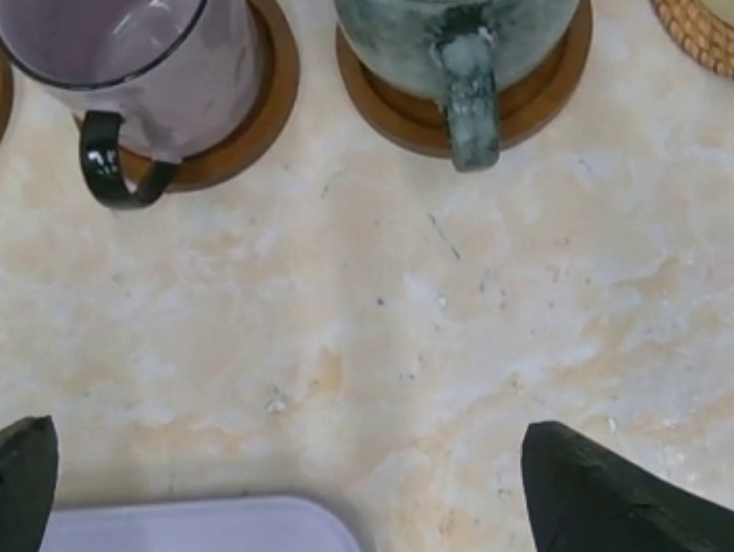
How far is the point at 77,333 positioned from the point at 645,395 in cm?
24.8

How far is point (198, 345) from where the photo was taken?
0.357 meters

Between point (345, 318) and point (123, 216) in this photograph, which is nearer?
point (345, 318)

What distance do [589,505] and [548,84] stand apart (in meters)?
0.263

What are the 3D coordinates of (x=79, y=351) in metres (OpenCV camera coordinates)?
(-0.132, 0.035, 0.363)

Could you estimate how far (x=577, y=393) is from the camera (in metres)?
0.334

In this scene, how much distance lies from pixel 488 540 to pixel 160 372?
6.21 inches

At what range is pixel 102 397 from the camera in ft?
1.171

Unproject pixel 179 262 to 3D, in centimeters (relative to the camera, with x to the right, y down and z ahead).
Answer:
(-8.5, -0.6, 36.6)

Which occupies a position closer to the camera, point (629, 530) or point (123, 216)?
point (629, 530)

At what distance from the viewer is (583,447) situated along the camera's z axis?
5.03 inches

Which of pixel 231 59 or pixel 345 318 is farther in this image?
pixel 345 318

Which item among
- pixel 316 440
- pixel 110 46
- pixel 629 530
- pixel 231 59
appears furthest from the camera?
pixel 110 46

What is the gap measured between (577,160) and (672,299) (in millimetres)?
70

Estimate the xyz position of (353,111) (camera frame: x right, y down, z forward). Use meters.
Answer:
(-0.007, -0.073, 0.371)

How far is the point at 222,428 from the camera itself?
348mm

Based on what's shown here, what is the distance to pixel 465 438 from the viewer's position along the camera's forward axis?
33.5 cm

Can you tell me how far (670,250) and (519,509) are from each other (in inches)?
4.82

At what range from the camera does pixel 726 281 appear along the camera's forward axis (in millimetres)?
336

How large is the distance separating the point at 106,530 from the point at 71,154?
17.6 centimetres

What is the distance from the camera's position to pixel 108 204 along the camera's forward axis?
30.1cm

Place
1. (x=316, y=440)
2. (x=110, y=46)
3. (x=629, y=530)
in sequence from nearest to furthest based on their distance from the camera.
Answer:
1. (x=629, y=530)
2. (x=316, y=440)
3. (x=110, y=46)

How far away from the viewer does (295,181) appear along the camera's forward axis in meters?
0.367
